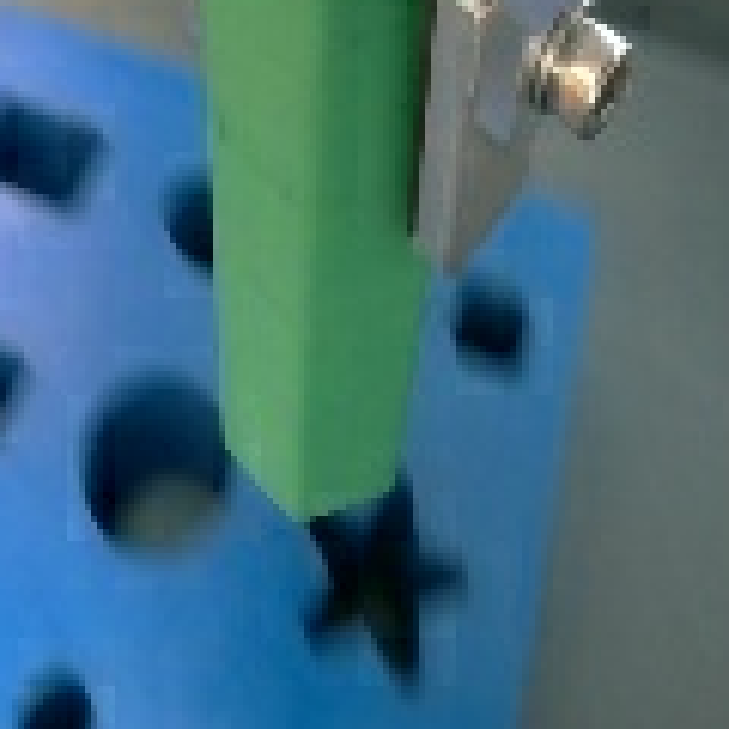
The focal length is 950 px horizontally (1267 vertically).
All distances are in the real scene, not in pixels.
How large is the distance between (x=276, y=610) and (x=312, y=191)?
140 mm

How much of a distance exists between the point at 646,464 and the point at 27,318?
209mm

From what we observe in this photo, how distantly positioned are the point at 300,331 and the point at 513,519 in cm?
13.6

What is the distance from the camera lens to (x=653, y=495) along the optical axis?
330 mm

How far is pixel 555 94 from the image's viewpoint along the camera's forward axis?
4.39 inches

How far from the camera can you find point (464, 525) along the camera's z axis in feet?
0.87

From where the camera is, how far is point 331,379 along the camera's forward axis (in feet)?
0.52

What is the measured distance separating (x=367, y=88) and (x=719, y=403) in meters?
0.27

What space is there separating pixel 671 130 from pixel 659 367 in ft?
0.30

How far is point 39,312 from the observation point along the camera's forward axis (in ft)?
0.92

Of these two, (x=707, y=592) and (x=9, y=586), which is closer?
(x=9, y=586)

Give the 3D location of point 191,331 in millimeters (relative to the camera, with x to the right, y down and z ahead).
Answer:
(-52, -8, 282)

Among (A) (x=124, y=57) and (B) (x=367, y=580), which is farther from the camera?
(A) (x=124, y=57)

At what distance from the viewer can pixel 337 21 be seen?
109mm

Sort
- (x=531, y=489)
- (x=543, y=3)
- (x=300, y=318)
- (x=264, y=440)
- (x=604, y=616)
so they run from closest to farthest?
(x=543, y=3)
(x=300, y=318)
(x=264, y=440)
(x=531, y=489)
(x=604, y=616)

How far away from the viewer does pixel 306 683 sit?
24.3 cm

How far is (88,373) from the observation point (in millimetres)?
273

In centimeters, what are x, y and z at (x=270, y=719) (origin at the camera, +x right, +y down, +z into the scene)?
(-2.4, 6.6, 23.8)

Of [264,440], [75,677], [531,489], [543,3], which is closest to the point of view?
[543,3]

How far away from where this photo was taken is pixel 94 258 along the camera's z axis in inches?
11.41

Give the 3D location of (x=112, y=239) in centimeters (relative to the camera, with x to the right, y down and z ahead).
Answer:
(-8.0, -3.0, 29.3)

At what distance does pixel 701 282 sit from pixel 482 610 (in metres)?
0.17

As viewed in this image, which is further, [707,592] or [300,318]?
[707,592]
